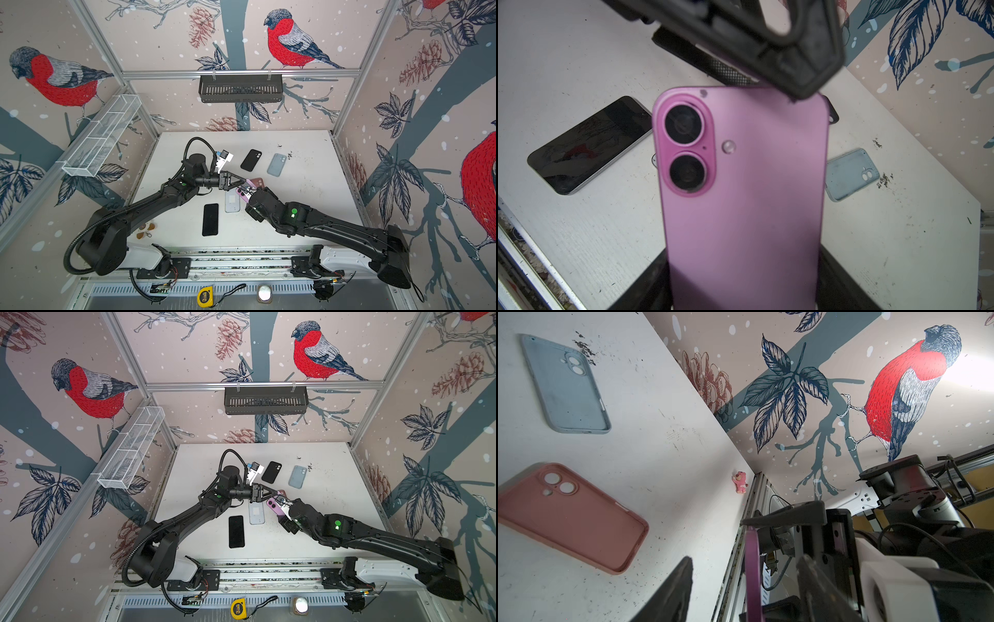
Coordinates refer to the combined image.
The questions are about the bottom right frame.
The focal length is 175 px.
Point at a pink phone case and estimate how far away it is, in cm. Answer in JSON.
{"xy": [578, 519], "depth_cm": 22.2}
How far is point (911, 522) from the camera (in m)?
0.20
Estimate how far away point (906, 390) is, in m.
0.51
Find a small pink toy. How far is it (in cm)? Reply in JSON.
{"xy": [741, 485], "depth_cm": 53.9}
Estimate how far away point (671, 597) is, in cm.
6.6
